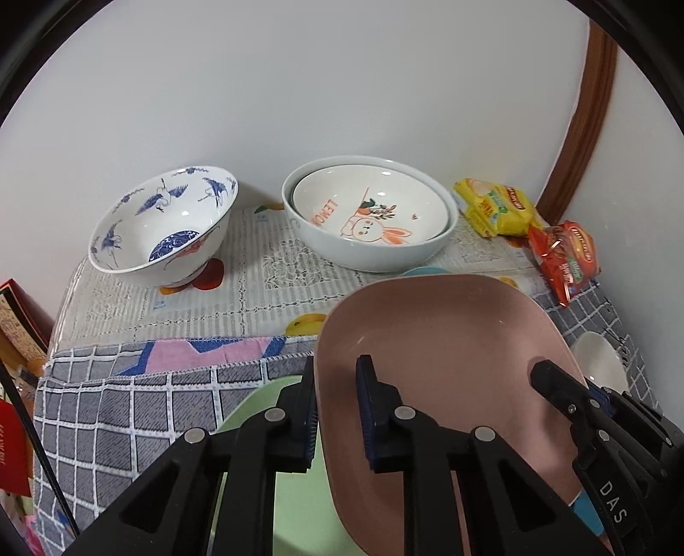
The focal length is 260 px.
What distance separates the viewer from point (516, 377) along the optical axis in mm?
128

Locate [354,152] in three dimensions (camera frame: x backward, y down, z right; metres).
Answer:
(-0.336, -0.208, 0.023)

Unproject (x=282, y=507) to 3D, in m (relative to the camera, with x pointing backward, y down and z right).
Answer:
(-0.142, 0.152, -0.041)

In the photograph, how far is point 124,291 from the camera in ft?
0.804

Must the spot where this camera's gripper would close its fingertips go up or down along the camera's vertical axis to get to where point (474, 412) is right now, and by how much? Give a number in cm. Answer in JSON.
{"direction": "down", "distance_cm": 2.8}

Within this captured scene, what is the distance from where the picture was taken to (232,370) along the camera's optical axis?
0.637ft

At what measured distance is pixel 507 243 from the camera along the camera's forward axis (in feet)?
1.160

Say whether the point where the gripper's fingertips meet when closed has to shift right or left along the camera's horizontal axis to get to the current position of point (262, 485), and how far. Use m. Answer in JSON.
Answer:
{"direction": "left", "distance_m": 0.018}

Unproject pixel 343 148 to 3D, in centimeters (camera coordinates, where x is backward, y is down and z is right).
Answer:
(-32.7, -21.0, 0.6)

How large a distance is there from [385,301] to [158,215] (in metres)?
0.316

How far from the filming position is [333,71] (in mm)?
237

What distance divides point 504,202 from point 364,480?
41.0 centimetres

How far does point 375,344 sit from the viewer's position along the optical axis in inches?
5.51

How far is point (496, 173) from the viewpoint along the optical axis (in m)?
0.416

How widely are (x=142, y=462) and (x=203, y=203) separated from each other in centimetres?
29.6

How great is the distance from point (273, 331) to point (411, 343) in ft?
0.443

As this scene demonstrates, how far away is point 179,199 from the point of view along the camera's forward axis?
28.3cm

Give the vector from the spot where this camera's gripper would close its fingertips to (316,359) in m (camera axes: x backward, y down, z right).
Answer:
(0.027, -0.010, -0.009)

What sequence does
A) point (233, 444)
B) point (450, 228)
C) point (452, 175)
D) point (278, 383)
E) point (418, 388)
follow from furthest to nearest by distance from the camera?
point (452, 175) > point (450, 228) > point (278, 383) > point (418, 388) > point (233, 444)

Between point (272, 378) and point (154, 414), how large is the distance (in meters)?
0.111

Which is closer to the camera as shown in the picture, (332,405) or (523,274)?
(332,405)

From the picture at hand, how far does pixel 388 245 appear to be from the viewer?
213 millimetres

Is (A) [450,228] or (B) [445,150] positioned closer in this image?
(A) [450,228]

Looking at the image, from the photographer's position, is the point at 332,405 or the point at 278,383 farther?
the point at 278,383

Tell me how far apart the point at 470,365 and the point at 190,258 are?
0.231m

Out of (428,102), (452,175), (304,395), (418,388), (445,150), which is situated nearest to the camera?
(304,395)

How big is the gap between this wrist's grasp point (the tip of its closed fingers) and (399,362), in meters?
0.034
